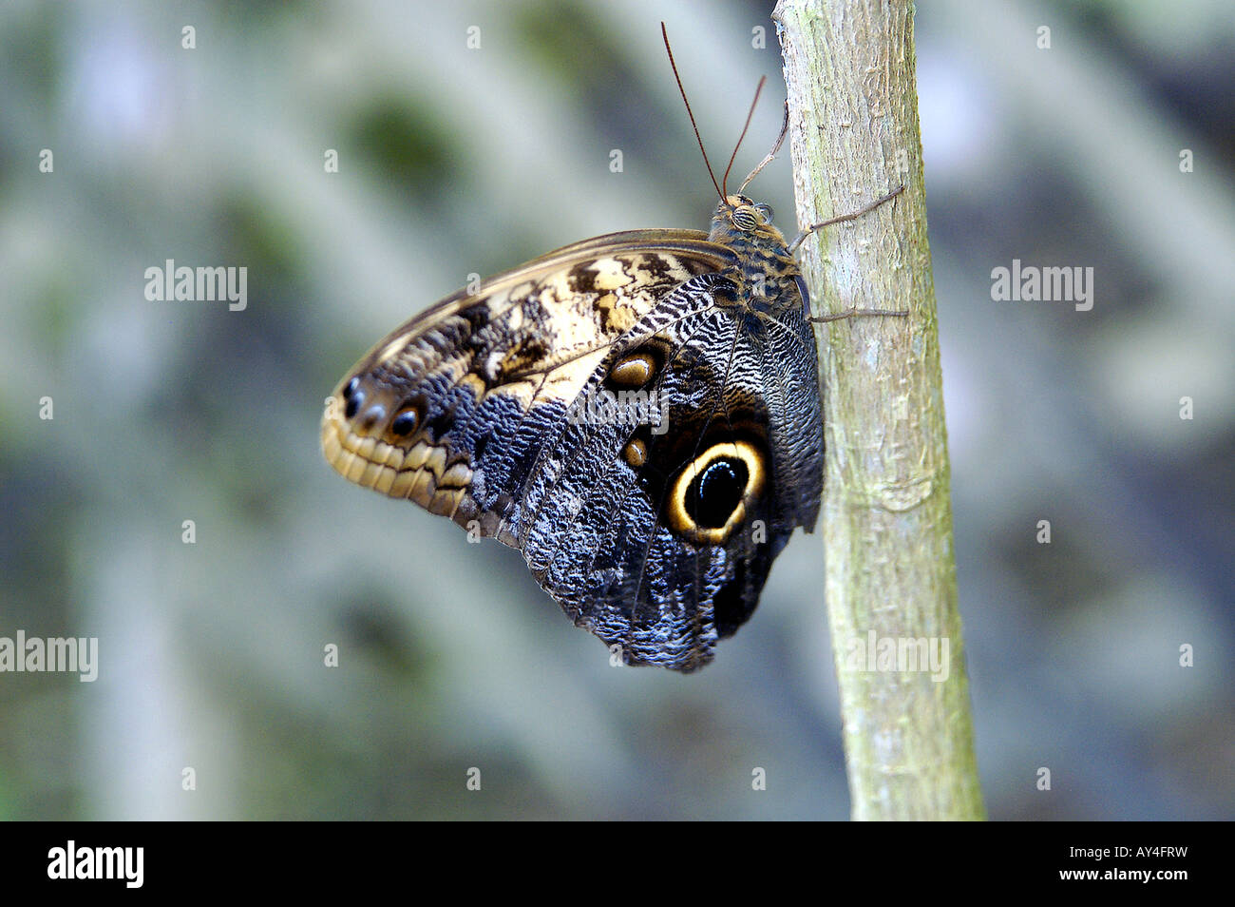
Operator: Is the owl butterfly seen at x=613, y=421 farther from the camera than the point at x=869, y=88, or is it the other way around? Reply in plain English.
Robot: The owl butterfly seen at x=613, y=421 is further.
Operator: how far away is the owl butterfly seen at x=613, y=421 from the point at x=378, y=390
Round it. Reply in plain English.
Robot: About 4 centimetres, straight-line.
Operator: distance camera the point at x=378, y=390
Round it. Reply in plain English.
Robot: It's 19 centimetres away.
